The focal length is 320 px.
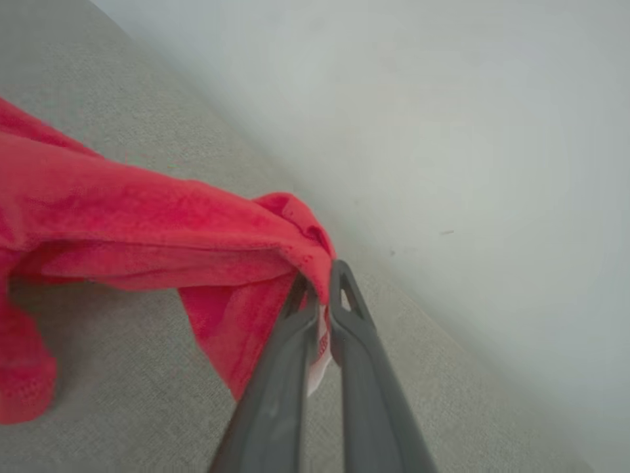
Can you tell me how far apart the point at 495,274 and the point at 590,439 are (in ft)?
0.918

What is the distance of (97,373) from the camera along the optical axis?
0.167 metres

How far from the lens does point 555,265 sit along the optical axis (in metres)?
0.330

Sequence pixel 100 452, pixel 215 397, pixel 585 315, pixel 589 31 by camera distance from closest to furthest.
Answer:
1. pixel 100 452
2. pixel 215 397
3. pixel 589 31
4. pixel 585 315

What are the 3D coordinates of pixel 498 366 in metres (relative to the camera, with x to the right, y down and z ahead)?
(0.259, 0.185, 0.437)

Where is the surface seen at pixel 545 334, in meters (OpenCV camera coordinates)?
(0.281, 0.120, 0.373)

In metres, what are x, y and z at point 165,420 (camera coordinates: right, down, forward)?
(-0.076, 0.093, 0.166)

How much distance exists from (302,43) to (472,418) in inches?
17.04

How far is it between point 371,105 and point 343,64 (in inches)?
2.25

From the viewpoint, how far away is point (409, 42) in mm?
316

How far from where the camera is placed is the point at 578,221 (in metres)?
0.297

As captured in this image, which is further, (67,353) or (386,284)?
(386,284)

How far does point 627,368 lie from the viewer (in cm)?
33.0

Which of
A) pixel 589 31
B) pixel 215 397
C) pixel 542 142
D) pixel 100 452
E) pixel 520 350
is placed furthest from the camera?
pixel 520 350

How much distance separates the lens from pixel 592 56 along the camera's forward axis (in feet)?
0.777

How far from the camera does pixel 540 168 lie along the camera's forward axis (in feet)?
0.974

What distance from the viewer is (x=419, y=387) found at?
0.252 m

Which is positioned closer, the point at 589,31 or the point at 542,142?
the point at 589,31

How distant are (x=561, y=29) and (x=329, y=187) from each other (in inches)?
12.11

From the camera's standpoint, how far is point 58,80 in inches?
10.62

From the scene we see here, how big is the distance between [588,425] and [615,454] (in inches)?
2.24

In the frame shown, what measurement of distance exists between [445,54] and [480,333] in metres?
0.352
